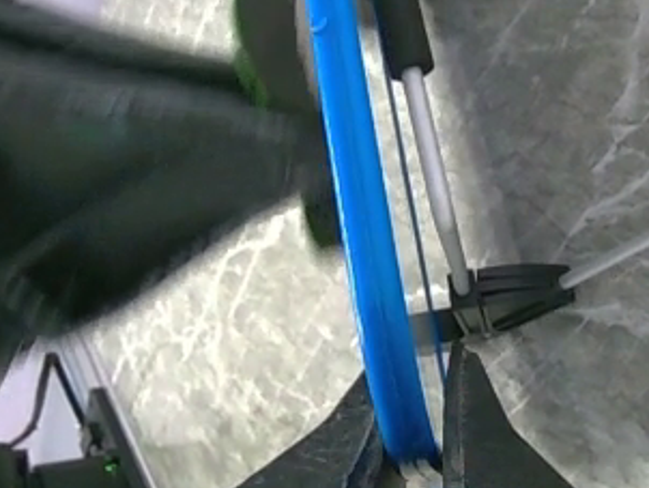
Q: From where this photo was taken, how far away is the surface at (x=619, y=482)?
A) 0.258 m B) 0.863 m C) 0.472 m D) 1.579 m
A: A
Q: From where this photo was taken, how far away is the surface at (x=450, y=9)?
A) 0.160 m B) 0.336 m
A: B
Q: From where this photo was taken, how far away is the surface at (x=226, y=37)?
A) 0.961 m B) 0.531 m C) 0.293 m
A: B
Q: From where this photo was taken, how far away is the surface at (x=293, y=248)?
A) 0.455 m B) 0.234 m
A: A
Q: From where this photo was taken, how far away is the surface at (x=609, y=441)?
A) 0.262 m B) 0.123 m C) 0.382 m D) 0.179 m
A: A
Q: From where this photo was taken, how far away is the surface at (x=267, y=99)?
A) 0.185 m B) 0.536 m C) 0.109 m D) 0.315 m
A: A
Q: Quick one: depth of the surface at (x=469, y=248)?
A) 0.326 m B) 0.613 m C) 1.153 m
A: A
